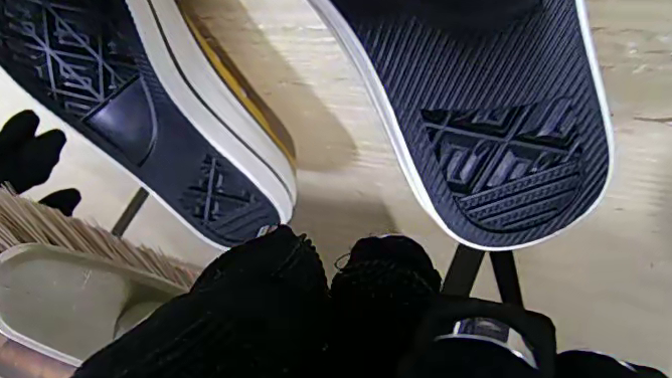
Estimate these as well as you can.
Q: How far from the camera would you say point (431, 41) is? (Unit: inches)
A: 6.1 inches.
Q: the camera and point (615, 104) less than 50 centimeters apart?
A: Yep.
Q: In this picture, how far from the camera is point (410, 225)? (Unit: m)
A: 0.367 meters.
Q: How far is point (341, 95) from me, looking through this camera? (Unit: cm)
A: 29.2 centimeters.
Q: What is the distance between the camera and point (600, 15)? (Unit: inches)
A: 7.8 inches.
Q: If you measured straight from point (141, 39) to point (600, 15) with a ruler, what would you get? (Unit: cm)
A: 17.6 centimeters.
